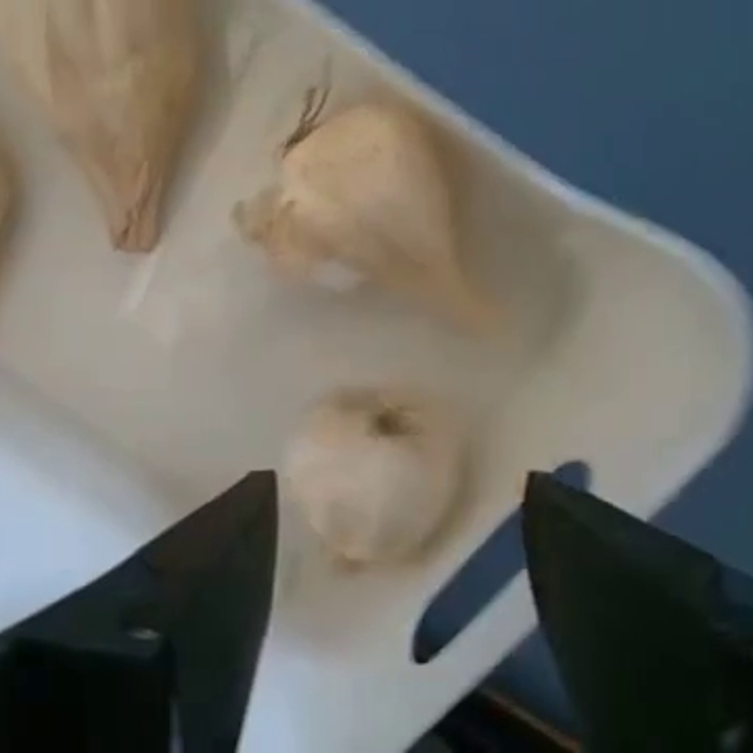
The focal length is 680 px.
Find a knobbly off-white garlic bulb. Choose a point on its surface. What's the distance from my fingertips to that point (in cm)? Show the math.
Where the fingertips would meet: at (380, 501), depth ≈ 11.0 cm
Knobbly off-white garlic bulb: at (350, 222), depth ≈ 14.9 cm
Forward = object depth − fingertip depth = 14.9 − 11.0 = 3.9 cm
Right of the fingertips ≈ -0.3 cm
Down from the fingertips ≈ -5.4 cm
Total distance = √(forward² + right² + down²) = √(3.9² + (-0.3)² + (-5.4)²) = 6.7 cm
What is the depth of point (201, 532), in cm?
8.1
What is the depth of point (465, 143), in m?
0.164
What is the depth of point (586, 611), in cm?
7.5
